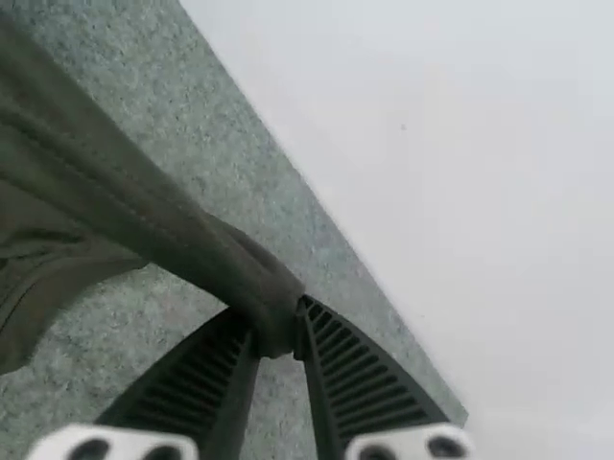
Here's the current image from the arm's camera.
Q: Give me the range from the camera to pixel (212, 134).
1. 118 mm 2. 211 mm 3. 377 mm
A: 3
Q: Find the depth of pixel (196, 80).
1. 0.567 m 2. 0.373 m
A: 2
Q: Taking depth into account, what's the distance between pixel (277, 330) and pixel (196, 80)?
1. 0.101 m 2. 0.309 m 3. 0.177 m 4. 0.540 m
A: 2
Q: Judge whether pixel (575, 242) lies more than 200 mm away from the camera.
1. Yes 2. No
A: 1
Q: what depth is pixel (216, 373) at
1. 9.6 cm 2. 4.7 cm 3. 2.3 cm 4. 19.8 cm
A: 1
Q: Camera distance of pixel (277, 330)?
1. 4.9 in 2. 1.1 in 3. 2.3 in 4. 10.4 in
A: 1
